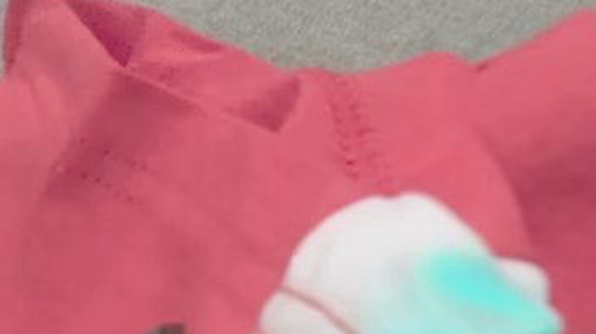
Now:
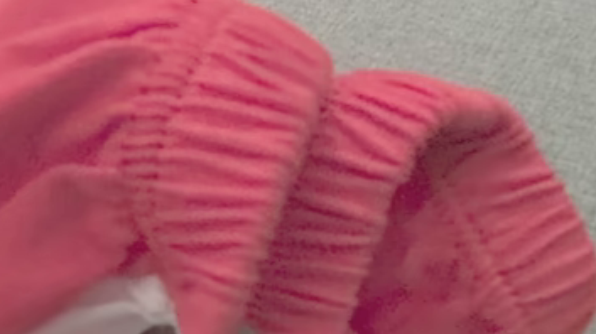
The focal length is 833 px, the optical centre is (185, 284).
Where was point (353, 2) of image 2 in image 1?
out of view
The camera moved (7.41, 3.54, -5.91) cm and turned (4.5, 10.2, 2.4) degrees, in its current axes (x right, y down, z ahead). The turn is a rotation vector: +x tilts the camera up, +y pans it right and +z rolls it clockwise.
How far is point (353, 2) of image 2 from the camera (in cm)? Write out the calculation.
In image 1: out of view, so can't triangulate
Depth ≈ 24.9 cm
